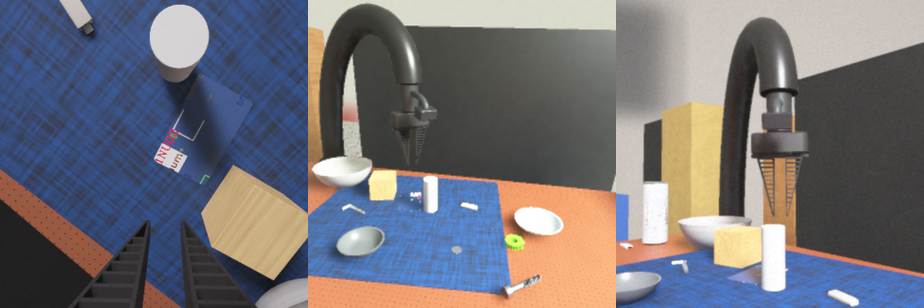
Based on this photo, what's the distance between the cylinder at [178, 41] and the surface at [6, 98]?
approx. 169 millimeters
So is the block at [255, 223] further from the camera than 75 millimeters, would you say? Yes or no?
yes
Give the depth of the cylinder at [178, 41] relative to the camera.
approx. 120 millimeters
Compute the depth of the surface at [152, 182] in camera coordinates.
approx. 219 millimeters
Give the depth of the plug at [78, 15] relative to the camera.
approx. 187 millimeters
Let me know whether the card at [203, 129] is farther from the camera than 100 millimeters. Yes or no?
yes
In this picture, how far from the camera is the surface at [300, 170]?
approx. 208 millimeters
